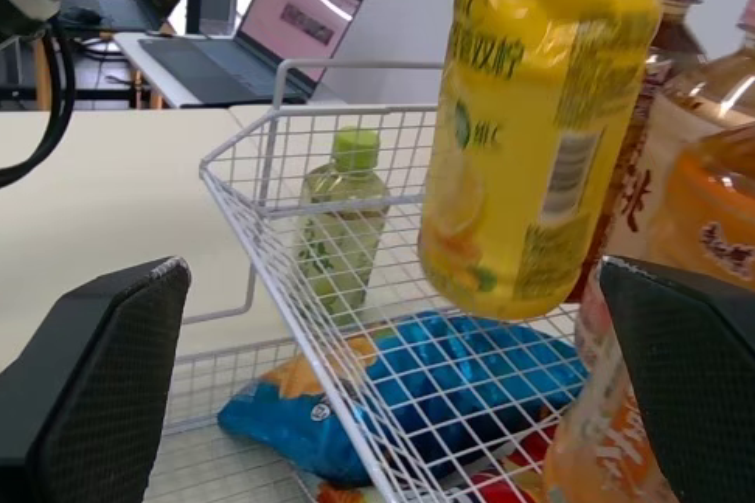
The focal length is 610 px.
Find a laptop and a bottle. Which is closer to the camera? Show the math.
Laptop: at (302, 14), depth ~ 110.4 cm
Bottle: at (556, 8), depth ~ 16.3 cm
Comparison: 16.3 < 110.4
Closer: bottle
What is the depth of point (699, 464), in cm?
7.5
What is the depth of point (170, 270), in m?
0.095
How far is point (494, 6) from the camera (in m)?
0.169
